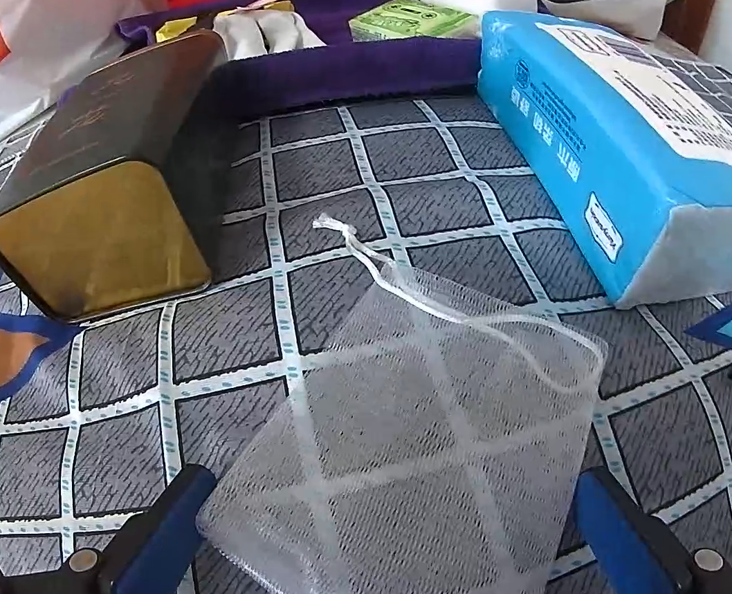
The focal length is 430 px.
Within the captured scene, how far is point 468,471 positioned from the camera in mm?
105

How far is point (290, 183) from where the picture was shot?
18.0cm

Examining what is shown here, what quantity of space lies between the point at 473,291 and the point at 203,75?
136 millimetres

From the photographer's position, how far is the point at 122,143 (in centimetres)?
10.4

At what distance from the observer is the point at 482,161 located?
0.19 metres

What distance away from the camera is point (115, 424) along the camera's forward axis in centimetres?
11.8

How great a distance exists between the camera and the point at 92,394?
0.12 metres

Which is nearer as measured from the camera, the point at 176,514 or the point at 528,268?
the point at 176,514

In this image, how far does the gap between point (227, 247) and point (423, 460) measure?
10.7cm

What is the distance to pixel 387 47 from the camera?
19.7cm

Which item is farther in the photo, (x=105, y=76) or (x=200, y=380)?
(x=105, y=76)

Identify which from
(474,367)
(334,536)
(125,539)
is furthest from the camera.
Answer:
(474,367)

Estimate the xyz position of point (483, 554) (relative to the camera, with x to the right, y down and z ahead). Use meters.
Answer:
(0.029, 0.065, 0.091)

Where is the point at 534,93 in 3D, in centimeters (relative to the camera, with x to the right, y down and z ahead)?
(6.9, -8.9, 15.7)

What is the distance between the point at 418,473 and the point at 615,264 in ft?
0.31

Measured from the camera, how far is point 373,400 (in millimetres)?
119

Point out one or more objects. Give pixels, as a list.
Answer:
- mesh bag (425, 477)

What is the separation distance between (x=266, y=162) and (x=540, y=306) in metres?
0.14
